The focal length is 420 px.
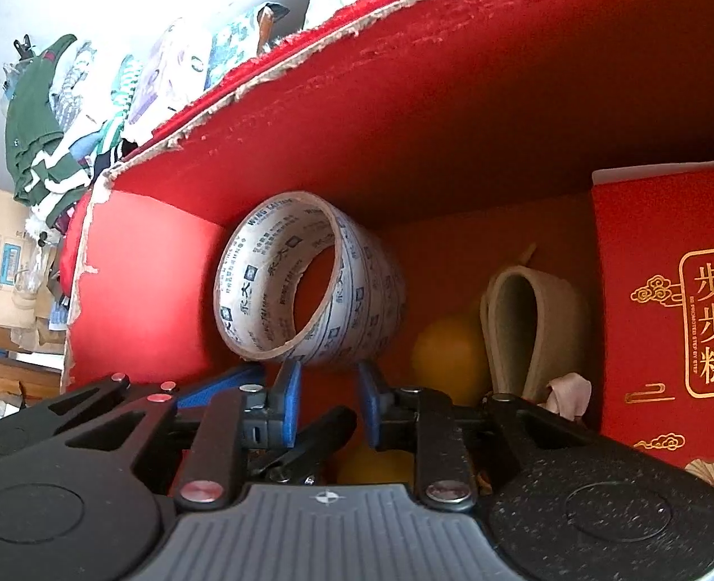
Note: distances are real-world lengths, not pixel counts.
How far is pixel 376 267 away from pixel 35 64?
0.631m

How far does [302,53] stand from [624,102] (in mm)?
103

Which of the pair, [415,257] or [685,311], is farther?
[415,257]

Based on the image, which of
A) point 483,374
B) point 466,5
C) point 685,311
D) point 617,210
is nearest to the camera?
point 466,5

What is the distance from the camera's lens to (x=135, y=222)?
198mm

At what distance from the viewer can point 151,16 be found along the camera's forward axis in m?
0.521

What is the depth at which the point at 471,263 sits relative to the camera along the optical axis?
0.647 feet

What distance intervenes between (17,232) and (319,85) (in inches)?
44.36

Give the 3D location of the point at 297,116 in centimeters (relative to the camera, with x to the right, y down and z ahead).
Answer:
(-2.0, -6.0, 13.6)

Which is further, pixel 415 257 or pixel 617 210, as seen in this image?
pixel 415 257

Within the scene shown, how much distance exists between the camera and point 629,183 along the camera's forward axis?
123 mm

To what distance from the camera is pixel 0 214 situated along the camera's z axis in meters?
0.785

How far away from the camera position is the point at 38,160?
17.67 inches

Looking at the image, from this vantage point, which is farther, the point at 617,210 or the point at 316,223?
the point at 316,223

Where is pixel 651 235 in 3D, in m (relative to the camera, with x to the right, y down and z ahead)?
(0.100, -0.017, 0.116)

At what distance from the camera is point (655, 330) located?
110 mm

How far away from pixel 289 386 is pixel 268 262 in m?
0.140

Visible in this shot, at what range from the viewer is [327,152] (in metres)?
0.160

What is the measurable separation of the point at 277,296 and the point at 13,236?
1.028m

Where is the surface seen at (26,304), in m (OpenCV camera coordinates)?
(-0.847, 0.050, 0.835)

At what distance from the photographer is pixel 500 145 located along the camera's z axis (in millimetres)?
144

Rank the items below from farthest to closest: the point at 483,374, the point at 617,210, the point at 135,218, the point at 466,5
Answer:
the point at 135,218 → the point at 483,374 → the point at 617,210 → the point at 466,5

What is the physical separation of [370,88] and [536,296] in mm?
84
